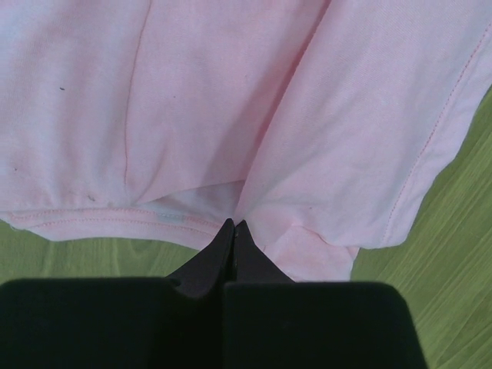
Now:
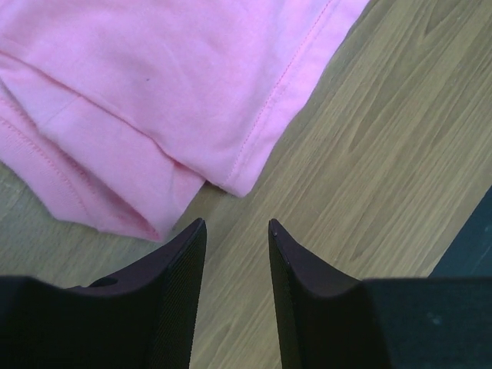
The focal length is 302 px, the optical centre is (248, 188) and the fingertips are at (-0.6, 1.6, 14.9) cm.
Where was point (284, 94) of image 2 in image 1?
[429, 158]
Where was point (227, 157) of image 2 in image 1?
[377, 228]
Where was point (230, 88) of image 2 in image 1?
[373, 188]
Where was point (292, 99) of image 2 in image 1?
[439, 158]
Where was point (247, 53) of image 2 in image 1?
[386, 159]
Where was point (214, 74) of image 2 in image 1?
[359, 185]
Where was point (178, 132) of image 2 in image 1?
[336, 229]
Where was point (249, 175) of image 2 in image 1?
[401, 231]
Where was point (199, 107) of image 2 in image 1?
[349, 209]
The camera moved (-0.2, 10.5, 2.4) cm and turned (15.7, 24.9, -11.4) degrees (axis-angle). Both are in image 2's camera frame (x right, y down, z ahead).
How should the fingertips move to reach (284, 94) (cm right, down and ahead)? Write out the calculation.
Match in image 1: (429, 158)
Lens distortion: small
Corrected for the turn = (429, 158) rotated by (-15.7, -24.9, 11.4) degrees = (276, 261)
Parallax in y = 261 - 94 = 167 px
Pixels from centre = 261 - 188 = 73 px
Depth = (focal length * move down - pixels from centre * move ahead) / parallax = (302 * 10.5 - 73 * 2.4) / 167 = (3171 - 175.2) / 167 = 2995.8 / 167 = 17.9 cm
Right of the camera = (x - centre x) * depth / focal length = (284 - 248) * 17.9 / 302 = 2.1 cm
Down from the camera = (y - centre y) * depth / focal length = (94 - 188) * 17.9 / 302 = -5.6 cm
Offset = (right, down, depth) - fingertips = (2.1, -5.6, 17.9) - (-0.6, 1.6, 14.9) = (2.7, -7.2, 3.0) cm
Between the fingers? no
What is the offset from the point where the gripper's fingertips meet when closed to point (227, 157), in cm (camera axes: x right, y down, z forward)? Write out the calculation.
Match in image 1: (377, 228)
Lens distortion: small
Corrected for the turn = (377, 228) rotated by (-15.7, -24.9, 11.4) degrees = (225, 324)
Parallax in y = 324 - 157 = 167 px
Pixels from centre = 324 - 188 = 136 px
Depth = (focal length * move down - pixels from centre * move ahead) / parallax = (302 * 10.5 - 136 * 2.4) / 167 = (3171 - 326.4) / 167 = 2844.6 / 167 = 17.0 cm
Right of the camera = (x - centre x) * depth / focal length = (227 - 248) * 17.0 / 302 = -1.2 cm
Down from the camera = (y - centre y) * depth / focal length = (157 - 188) * 17.0 / 302 = -1.7 cm
Offset = (right, down, depth) - fingertips = (-1.2, -1.7, 17.0) - (-0.6, 1.6, 14.9) = (-0.6, -3.3, 2.1) cm
Between the fingers? no
